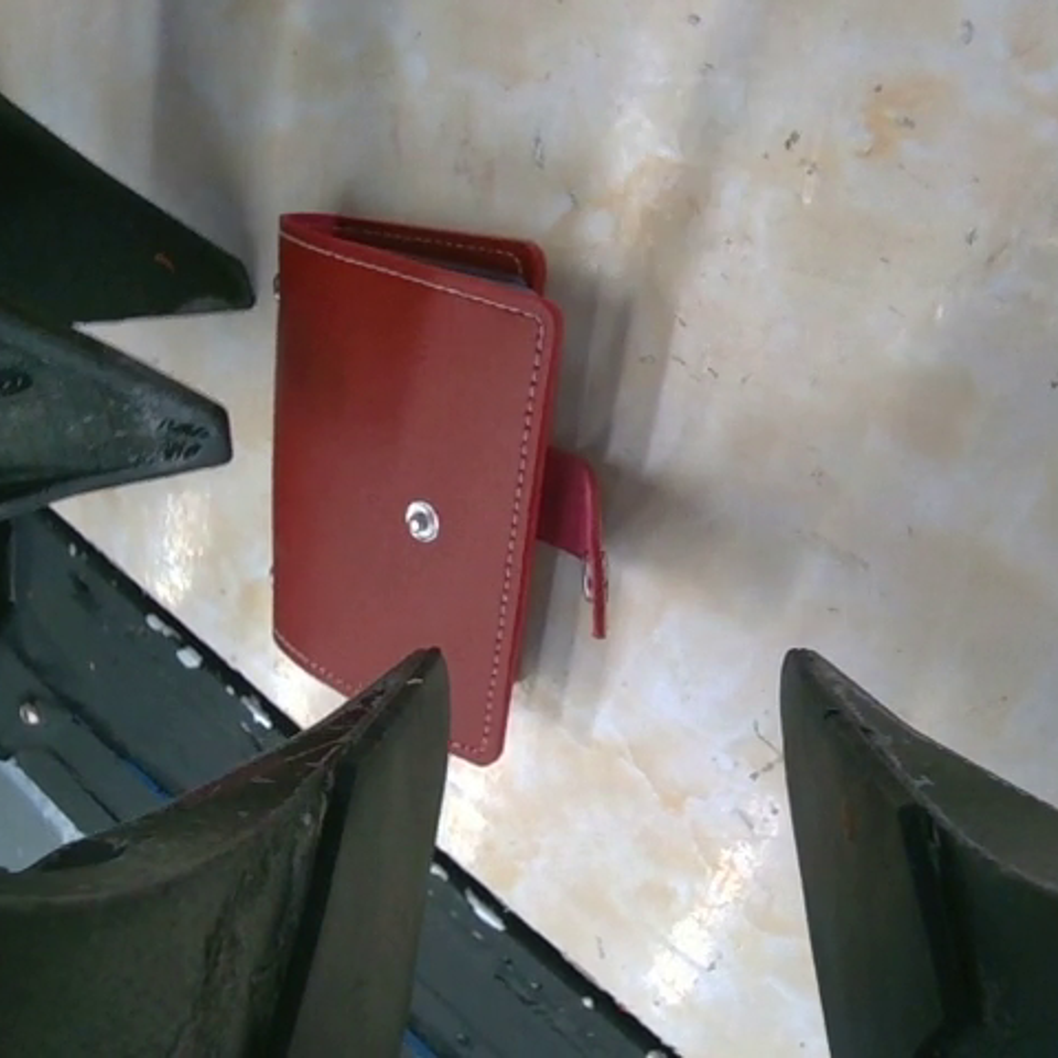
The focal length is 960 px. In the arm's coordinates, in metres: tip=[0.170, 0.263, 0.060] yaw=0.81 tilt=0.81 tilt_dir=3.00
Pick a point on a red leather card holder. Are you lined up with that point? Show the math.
Red leather card holder: at (424, 483)
Going straight down, the gripper lands at: (750, 589)
Gap right in the image ≈ -0.065 m
Gap up in the image ≈ 0.018 m
Image right, in the arm's axes = (cos(yaw), sin(yaw)) = (cos(0.81), sin(0.81)) = (0.689, 0.724)
Image up, in the arm's axes = (-sin(yaw), cos(yaw)) = (-0.724, 0.689)
Move = gap right × image right + gap up × image up = -0.065 × (0.689, 0.724) + 0.018 × (-0.724, 0.689) = (-0.058, -0.035) m
Target = tip + move = (0.170, 0.263) + (-0.058, -0.035) = (0.112, 0.228) m
Length of the move = √((-0.058)² + (-0.035)²) = 0.068 m
Lined up (within 0.02 m)? 0.068 ≥ 0.02, so no
